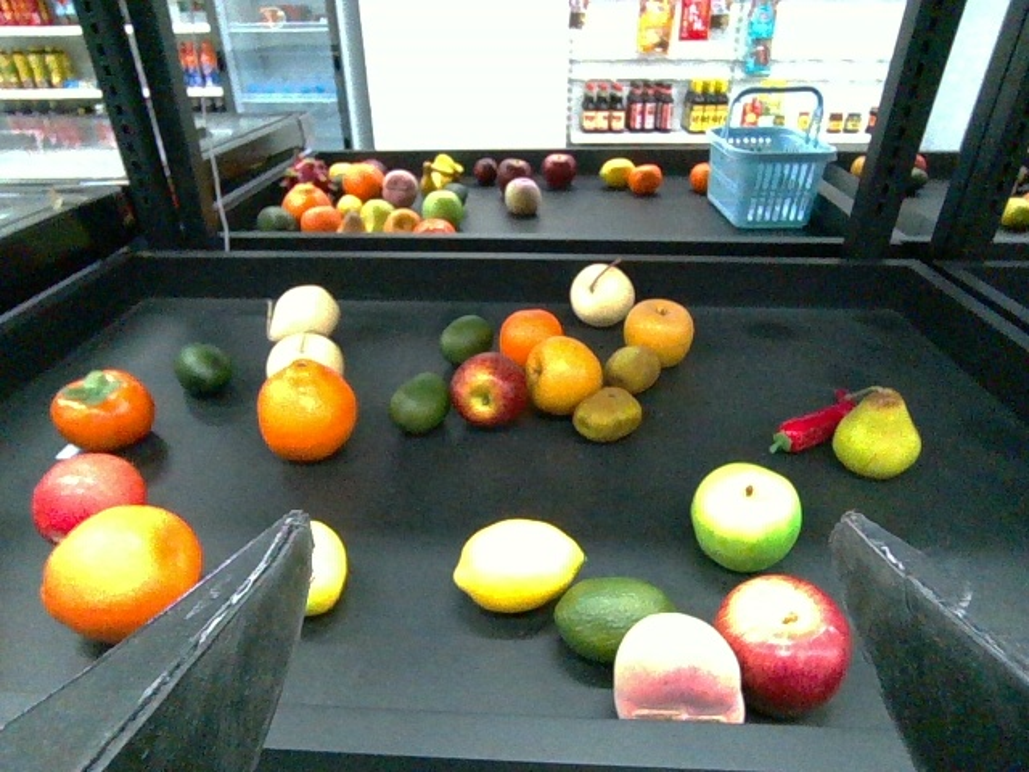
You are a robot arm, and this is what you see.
Between the persimmon at pixel (103, 406) and the green apple at pixel (746, 515), the one that comes first in depth is the green apple.
From the camera's viewpoint, the farther of the pear at pixel (875, 436) and the bright yellow lemon at pixel (518, 566) is the pear.
The estimated depth of the black shelf tray at pixel (402, 685) from the camera is 452 millimeters.
The estimated width of the bright yellow lemon at pixel (518, 566) is 79 millimeters.
The span of the green apple at pixel (746, 515) from edge to edge is 87 millimeters.
Side to side, the width of the pear at pixel (875, 436) is about 81 millimeters.
